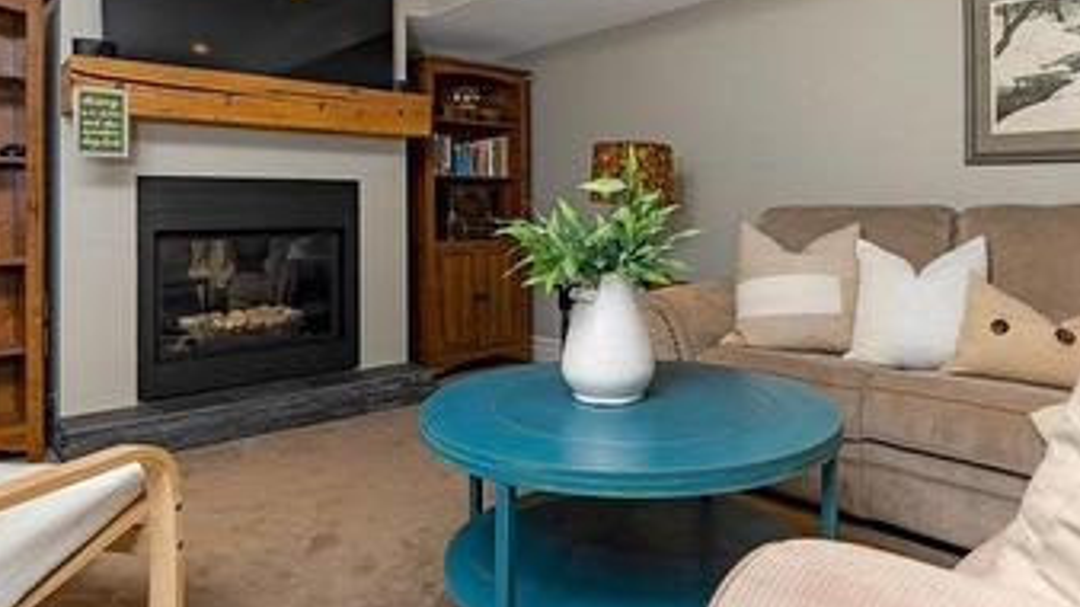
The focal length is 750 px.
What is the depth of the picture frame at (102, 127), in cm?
290.2
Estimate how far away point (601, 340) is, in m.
1.673
